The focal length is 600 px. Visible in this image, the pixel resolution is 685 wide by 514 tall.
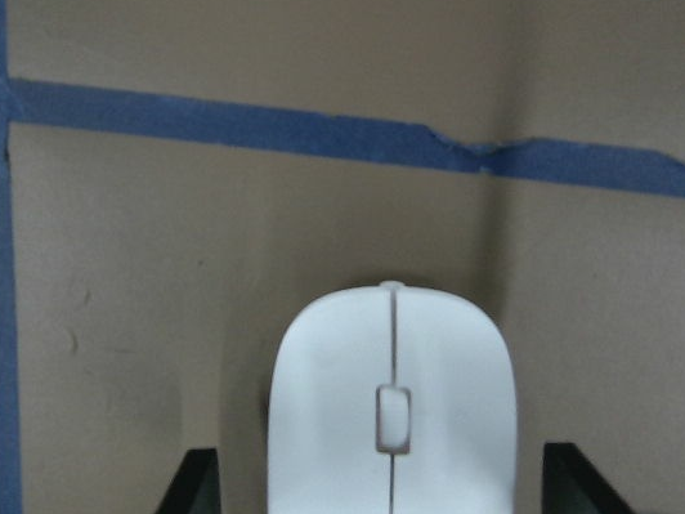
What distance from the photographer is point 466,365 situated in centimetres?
13.5

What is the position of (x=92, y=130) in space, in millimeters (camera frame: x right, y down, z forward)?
(-59, -30, 140)

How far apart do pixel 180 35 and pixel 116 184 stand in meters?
0.039

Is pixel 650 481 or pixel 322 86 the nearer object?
pixel 322 86

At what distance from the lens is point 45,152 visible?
142mm

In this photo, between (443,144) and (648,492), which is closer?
(443,144)

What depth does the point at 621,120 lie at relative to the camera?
137 millimetres

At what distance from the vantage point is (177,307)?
152 millimetres

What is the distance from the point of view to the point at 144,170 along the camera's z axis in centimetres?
14.3

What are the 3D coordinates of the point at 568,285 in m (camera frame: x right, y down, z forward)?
(0.055, 0.007, 0.148)

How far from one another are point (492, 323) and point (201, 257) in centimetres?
7.2

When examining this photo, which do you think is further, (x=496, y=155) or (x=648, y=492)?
(x=648, y=492)

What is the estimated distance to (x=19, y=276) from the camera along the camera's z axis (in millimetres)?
151

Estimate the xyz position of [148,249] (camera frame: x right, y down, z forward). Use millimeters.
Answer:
(-48, -2, 148)

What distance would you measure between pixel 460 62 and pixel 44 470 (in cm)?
15.4

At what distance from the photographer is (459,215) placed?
144 millimetres

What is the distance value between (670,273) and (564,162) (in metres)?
0.039

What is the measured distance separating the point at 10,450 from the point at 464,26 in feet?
0.530

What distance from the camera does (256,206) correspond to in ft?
0.474

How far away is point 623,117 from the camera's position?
0.137m

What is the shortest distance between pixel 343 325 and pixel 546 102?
0.069 metres
